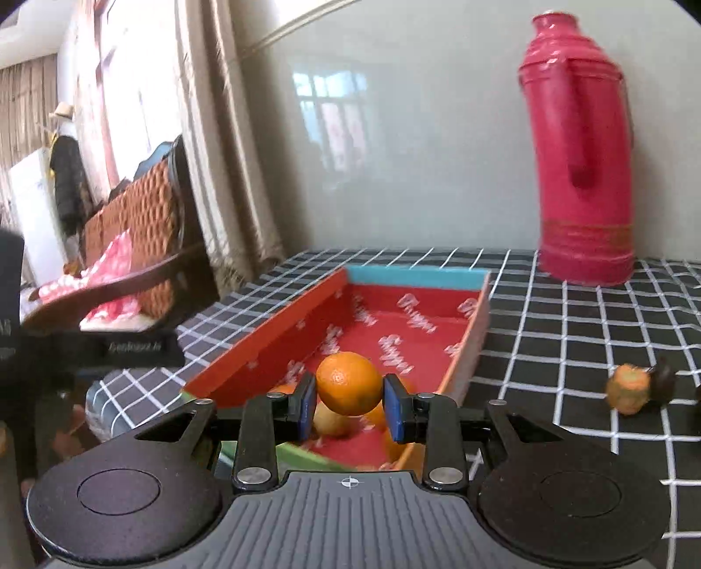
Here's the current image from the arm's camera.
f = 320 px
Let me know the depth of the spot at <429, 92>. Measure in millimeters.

It's roughly 461mm from the lens.

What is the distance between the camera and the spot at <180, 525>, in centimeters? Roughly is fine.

4cm, roughly.

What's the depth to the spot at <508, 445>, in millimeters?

Maybe 64mm.

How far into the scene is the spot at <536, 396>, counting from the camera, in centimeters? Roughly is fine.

I'd estimate 21cm.

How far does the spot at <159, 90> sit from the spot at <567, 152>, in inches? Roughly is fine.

Around 57in.

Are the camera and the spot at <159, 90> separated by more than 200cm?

no

